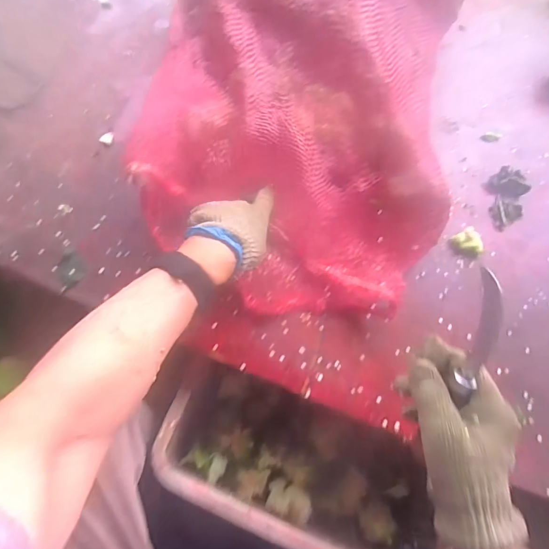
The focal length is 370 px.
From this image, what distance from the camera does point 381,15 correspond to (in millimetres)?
479

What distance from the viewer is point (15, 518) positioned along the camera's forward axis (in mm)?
167

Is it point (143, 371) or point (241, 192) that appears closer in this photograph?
point (143, 371)

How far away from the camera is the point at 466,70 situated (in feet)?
2.17

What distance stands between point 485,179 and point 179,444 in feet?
1.91

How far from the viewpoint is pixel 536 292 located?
1.594 feet

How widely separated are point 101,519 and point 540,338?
49.9 cm

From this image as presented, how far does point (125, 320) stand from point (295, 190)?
273 millimetres

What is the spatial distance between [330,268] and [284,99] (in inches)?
9.12

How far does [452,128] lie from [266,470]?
23.00 inches

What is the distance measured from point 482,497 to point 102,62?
72.7 cm

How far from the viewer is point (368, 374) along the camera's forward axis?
0.43 metres

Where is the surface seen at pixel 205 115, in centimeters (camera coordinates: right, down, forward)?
(-8.7, -20.0, 43.9)

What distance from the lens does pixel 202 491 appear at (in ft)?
1.43

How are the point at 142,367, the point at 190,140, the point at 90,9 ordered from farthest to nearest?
the point at 90,9, the point at 190,140, the point at 142,367

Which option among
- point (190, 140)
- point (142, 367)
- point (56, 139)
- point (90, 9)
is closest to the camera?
point (142, 367)

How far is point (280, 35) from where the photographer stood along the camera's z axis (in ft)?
1.58

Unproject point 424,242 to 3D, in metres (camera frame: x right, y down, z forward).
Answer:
(0.177, -0.040, 0.441)

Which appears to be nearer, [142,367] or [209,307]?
[142,367]

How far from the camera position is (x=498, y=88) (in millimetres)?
640

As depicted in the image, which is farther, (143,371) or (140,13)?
(140,13)

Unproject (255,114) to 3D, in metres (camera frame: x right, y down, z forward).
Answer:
(-0.025, -0.206, 0.451)

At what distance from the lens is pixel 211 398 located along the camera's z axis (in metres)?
0.55
